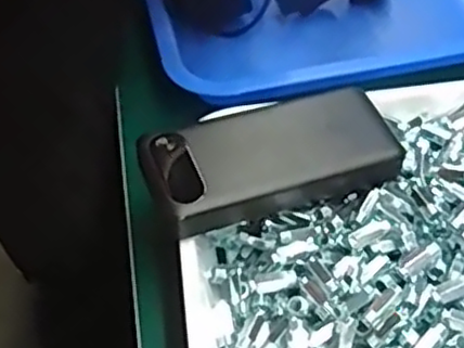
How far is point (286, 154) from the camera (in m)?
0.432
